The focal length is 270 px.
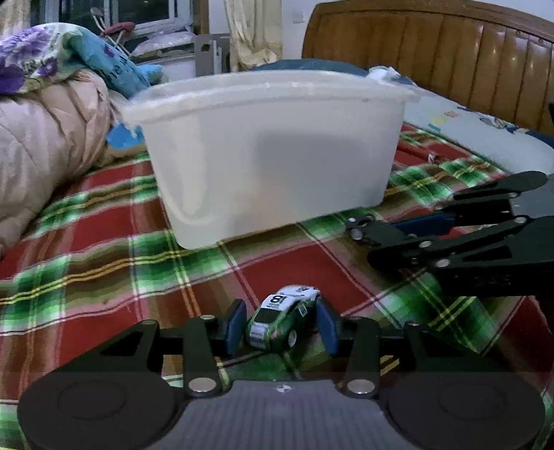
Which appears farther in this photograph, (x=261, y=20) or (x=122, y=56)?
(x=261, y=20)

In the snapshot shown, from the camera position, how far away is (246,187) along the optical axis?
0.225 m

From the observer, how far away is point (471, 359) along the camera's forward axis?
0.187ft

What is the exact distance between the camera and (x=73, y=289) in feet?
0.624

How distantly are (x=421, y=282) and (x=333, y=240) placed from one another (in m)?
0.091

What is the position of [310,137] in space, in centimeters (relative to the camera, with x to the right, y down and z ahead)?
(2.8, -7.4, 21.7)

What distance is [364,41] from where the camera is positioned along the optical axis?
1072 mm

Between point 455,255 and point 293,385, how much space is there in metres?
0.111

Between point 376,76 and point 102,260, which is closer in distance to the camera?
point 102,260

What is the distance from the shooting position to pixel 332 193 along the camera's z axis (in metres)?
0.267

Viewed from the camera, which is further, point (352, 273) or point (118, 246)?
point (118, 246)

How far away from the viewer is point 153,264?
222 mm

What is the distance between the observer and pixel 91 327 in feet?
0.528

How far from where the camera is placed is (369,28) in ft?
3.346

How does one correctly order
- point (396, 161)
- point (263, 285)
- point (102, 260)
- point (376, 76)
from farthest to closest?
point (376, 76) → point (396, 161) → point (102, 260) → point (263, 285)

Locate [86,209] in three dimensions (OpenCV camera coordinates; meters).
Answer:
(-0.267, -0.027, 0.305)

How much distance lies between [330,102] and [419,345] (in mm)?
191

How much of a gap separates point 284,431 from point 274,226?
8.84 inches

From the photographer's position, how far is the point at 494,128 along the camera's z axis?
1.661 feet

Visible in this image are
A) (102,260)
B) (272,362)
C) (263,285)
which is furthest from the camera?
(102,260)

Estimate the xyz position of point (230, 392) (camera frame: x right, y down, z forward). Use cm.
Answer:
(-1.1, 3.9, 5.3)

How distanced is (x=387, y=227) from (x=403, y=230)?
0.013 m

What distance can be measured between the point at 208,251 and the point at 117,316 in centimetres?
10.0
